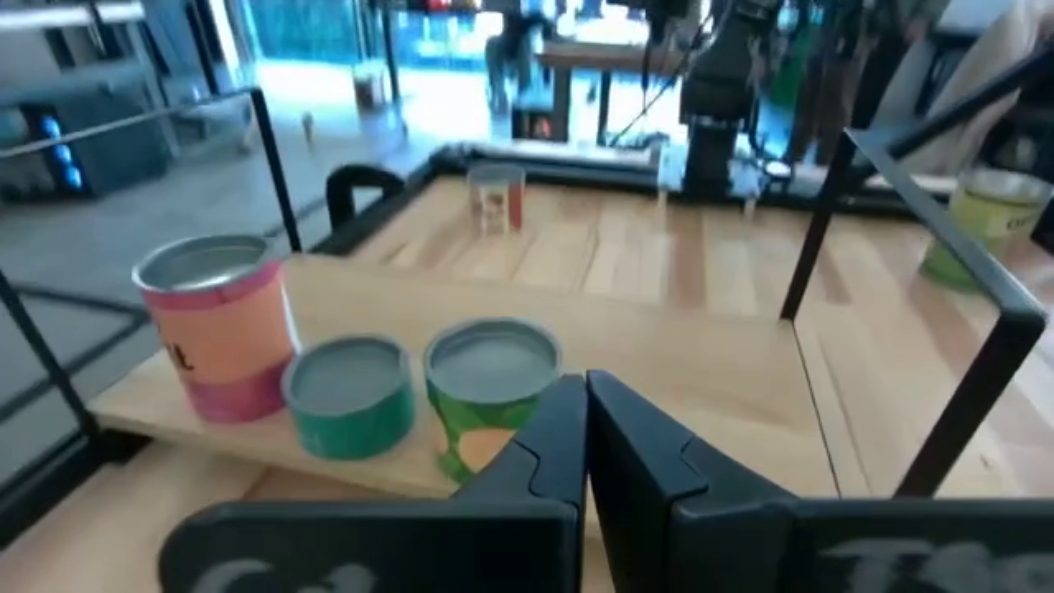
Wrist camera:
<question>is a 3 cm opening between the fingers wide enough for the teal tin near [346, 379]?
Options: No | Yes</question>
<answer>No</answer>
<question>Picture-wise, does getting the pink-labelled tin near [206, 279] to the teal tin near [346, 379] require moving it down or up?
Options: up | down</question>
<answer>down</answer>
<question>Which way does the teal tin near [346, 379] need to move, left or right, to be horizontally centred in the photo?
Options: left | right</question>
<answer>right</answer>
